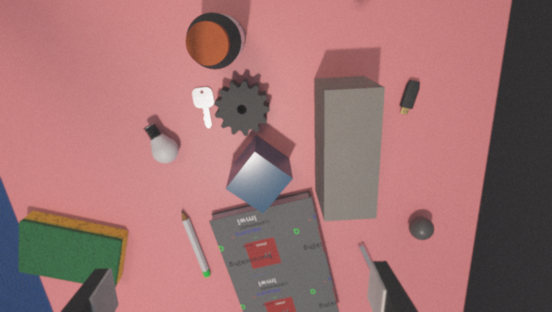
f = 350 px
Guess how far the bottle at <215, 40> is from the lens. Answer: 244 mm.
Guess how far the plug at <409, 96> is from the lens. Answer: 357 mm.
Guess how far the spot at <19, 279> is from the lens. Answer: 1522 mm.
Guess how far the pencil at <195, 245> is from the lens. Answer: 415 mm.
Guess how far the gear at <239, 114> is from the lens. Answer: 344 mm.
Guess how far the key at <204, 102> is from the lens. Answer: 359 mm.
